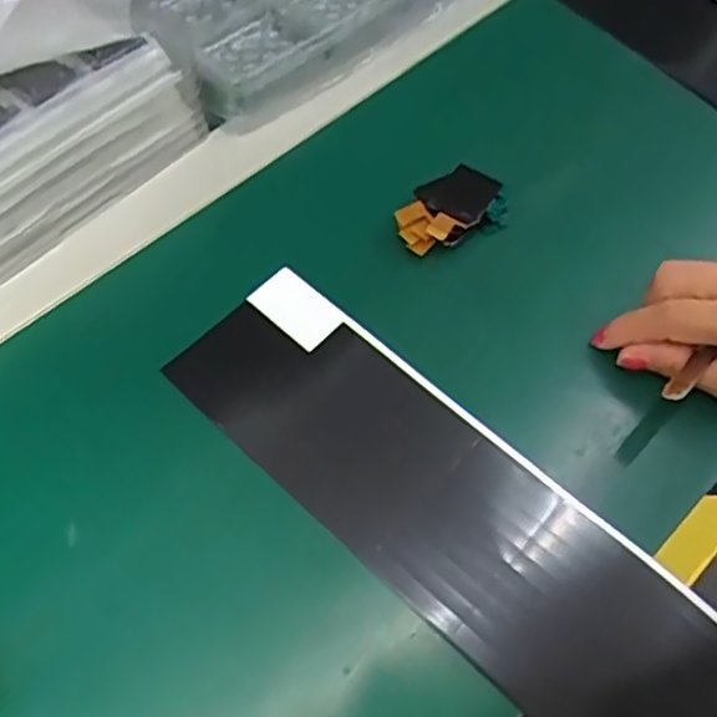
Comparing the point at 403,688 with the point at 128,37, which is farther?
the point at 128,37

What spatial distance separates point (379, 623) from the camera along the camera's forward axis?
0.30 m

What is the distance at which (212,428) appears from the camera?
0.34m

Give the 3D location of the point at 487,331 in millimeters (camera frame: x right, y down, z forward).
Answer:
(122, -25, 691)

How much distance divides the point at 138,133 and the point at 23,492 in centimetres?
19.7

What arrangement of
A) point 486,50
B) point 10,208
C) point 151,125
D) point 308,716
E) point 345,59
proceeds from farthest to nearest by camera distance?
point 486,50 → point 345,59 → point 151,125 → point 10,208 → point 308,716

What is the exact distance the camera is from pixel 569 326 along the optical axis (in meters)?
0.67

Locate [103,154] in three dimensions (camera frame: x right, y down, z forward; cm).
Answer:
(-13.4, -10.7, 38.4)

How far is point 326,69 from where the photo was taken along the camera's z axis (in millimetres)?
457

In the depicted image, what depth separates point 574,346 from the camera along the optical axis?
678 millimetres

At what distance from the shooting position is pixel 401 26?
19.05 inches

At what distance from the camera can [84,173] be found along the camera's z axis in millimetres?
382

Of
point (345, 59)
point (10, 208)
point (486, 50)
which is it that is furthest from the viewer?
point (486, 50)

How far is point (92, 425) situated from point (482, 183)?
23.5 cm

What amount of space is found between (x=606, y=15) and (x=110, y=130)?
0.50m

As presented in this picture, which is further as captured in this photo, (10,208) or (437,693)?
(10,208)

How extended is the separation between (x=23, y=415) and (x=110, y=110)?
160mm

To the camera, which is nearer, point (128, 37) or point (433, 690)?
point (433, 690)

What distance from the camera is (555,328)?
0.68 m

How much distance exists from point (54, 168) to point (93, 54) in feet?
0.20

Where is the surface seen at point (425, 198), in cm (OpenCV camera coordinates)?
(3.6, -8.6, 39.2)

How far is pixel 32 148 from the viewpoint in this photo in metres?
0.35

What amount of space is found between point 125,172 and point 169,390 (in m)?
0.13
